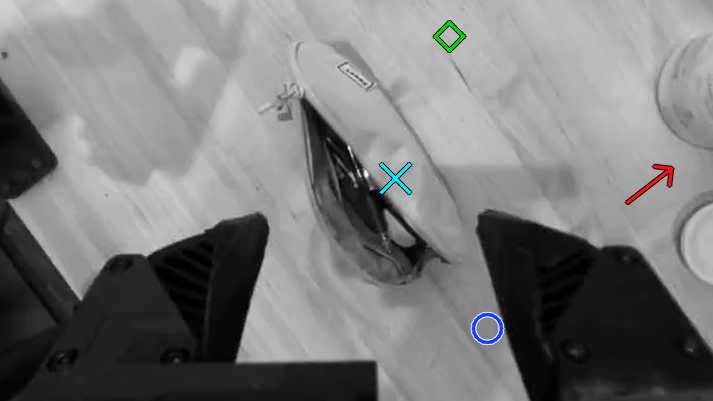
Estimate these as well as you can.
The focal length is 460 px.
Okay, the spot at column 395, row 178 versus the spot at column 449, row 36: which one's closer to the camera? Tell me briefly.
Closer: the spot at column 395, row 178

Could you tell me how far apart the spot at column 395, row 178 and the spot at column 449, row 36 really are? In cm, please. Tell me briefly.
Straight line: 16.1 centimetres.

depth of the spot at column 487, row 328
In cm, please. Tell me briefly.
The spot at column 487, row 328 sits about 45.3 centimetres away.

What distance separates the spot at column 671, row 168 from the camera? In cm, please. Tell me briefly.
It's 42.1 centimetres away.

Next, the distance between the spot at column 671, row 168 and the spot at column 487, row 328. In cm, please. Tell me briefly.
My estimate is 22.8 centimetres.

